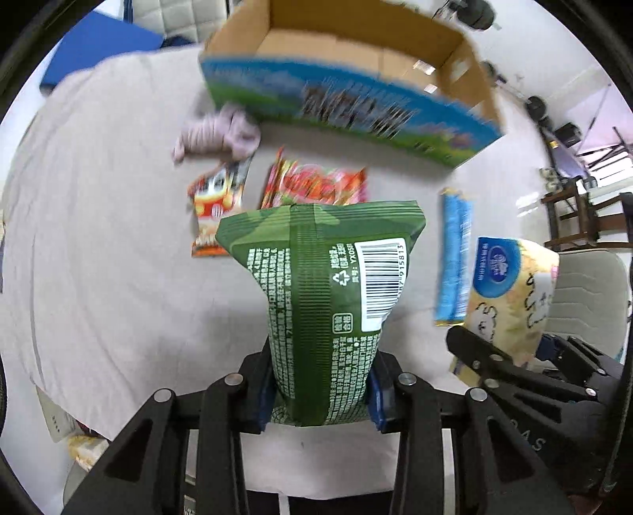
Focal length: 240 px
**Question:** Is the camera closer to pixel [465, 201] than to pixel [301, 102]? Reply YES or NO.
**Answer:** NO

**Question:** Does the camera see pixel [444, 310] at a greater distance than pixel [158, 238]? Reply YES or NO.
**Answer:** YES

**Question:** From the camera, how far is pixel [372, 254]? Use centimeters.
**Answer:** 7.1

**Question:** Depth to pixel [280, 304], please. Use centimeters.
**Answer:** 6.9

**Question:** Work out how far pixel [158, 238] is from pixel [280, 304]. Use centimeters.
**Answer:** 27.8

